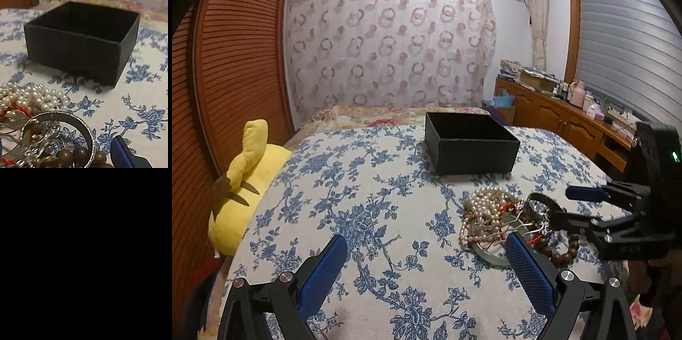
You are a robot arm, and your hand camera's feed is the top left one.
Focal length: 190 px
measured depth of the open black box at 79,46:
8.4 inches
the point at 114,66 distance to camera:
8.2 inches
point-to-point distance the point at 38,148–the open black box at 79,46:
4.8 inches
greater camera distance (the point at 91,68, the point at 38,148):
The point at 91,68
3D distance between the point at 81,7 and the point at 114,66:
6.2 inches
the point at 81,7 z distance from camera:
12.3 inches
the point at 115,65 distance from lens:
8.1 inches
